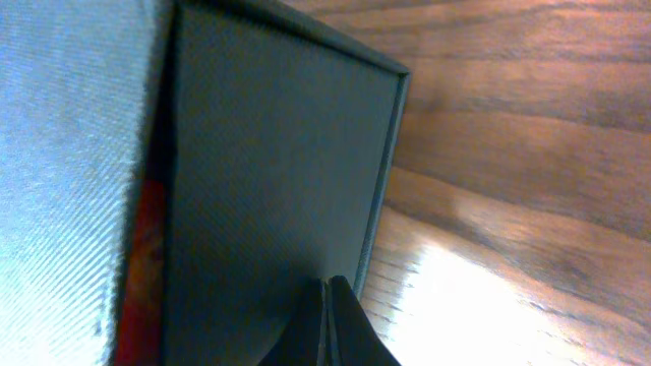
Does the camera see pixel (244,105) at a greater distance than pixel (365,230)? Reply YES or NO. NO.
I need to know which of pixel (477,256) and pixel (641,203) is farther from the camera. Pixel (477,256).
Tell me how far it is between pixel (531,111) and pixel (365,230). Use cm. ~6.1 cm.
